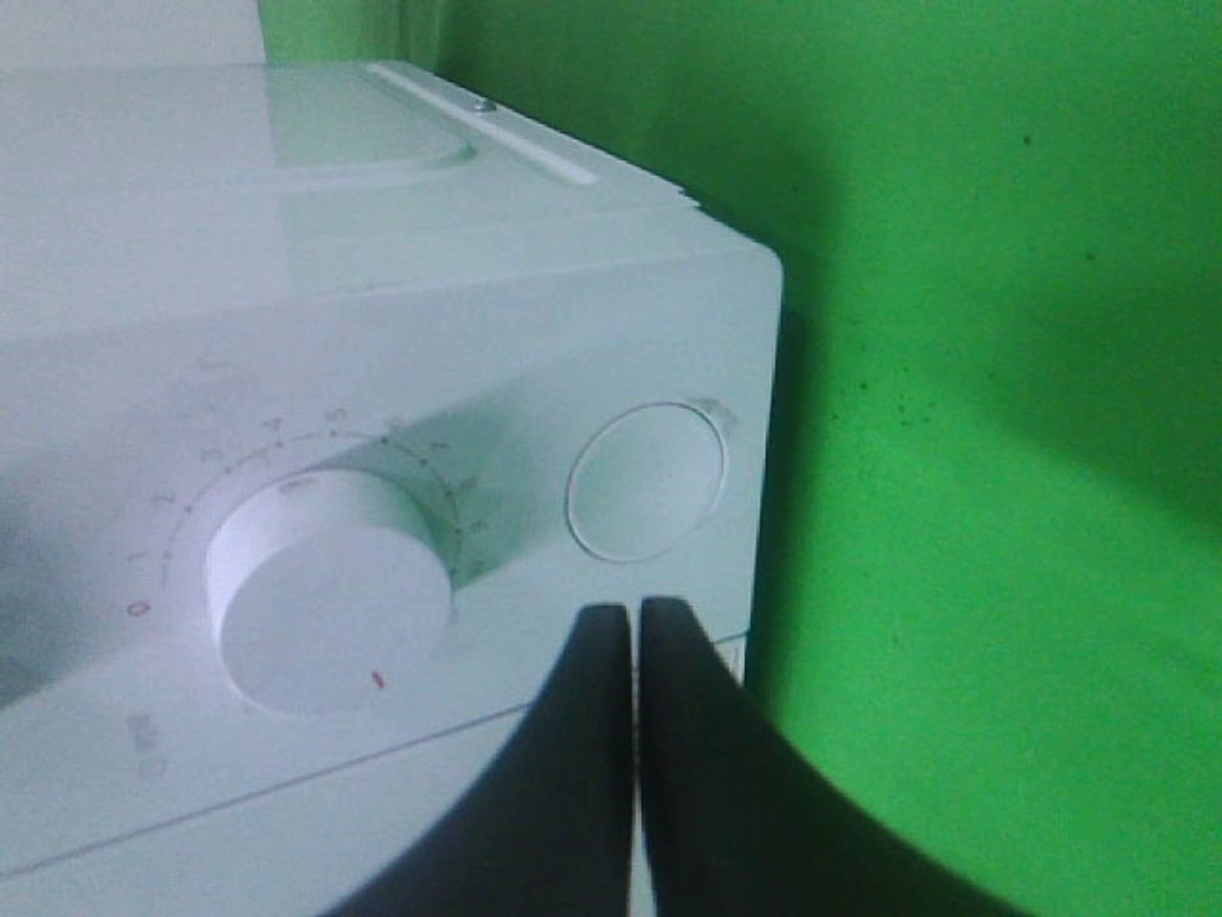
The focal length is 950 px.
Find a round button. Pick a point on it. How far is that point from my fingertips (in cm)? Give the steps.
Where the fingertips would meet: pixel (613, 671), depth ~ 12.0 cm
Round button: pixel (650, 480), depth ~ 17.9 cm
Forward = object depth - fingertip depth = 17.9 - 12.0 = 5.9 cm
Right of the fingertips ~ 0.7 cm
Down from the fingertips ~ -2.1 cm
Distance = sqrt(forward**2 + right**2 + down**2) = sqrt(5.9**2 + 0.7**2 + (-2.1)**2) = 6.3 cm
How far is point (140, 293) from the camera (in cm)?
13.9
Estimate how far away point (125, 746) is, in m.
0.155
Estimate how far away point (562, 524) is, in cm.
17.5
